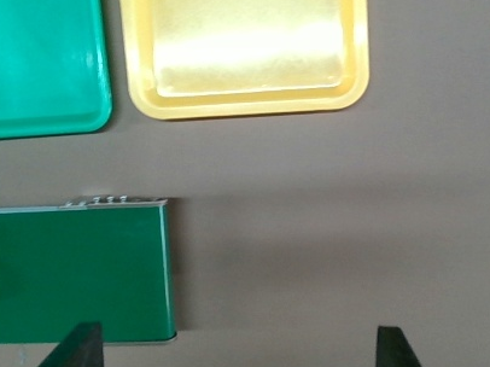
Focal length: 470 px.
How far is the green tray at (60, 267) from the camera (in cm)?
53.4
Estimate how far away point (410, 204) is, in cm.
55.0
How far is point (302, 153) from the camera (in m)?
0.546
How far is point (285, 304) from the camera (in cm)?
57.0
